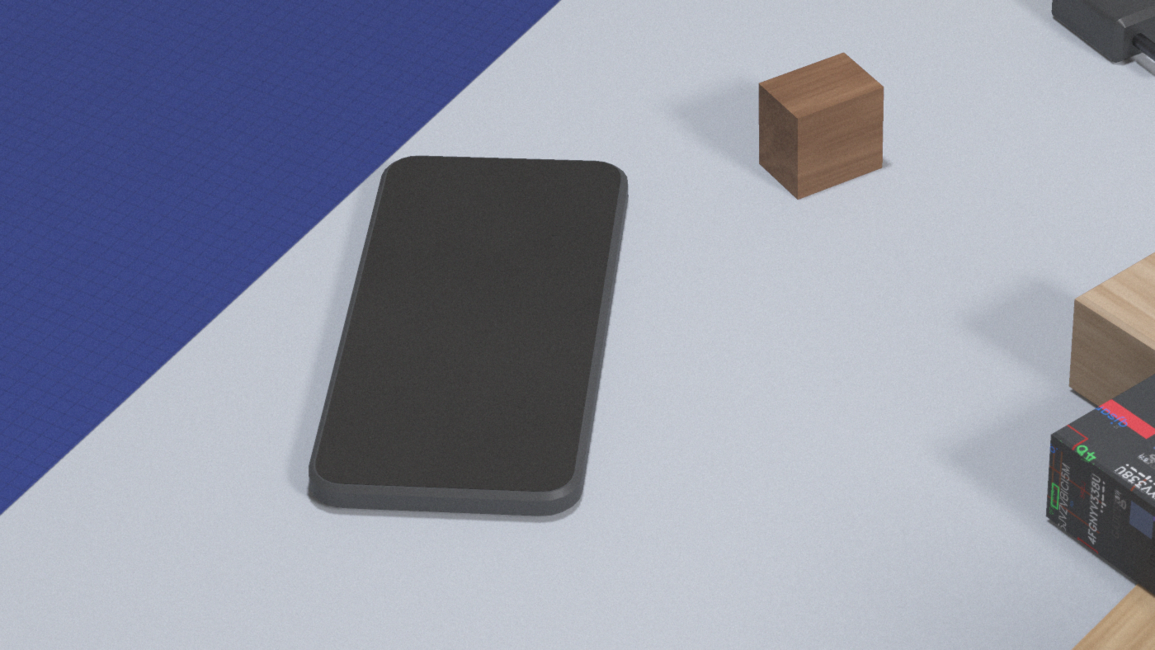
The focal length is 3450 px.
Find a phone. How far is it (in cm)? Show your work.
Position in the image: (473, 338)
Edge pixels: (347, 315), (603, 355)
Span in the image = √((603 − 347)² + (355 − 315)²) = 259 px
True span ≈ 7.3 cm
Distance = focal length × true span / span in the image = 3450 × 7.3 / 259 = 97.2 cm
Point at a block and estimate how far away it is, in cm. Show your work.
Position in the image: (821, 125)
Edge pixels: (759, 148), (883, 103)
Span in the image = √((883 − 759)² + (148 − 103)²) = 132 px
True span ≈ 3.9 cm
Distance = focal length × true span / span in the image = 3450 × 3.9 / 132 = 101.9 cm
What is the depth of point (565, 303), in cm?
95.4
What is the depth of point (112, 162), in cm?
246.3
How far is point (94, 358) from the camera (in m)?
2.29
